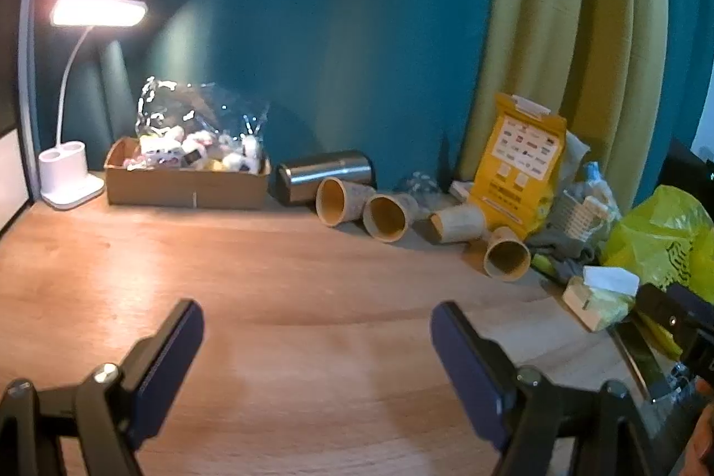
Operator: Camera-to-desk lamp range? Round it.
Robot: about 44 cm
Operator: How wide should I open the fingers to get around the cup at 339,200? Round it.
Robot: about 8 cm
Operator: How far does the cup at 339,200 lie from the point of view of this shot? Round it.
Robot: about 53 cm
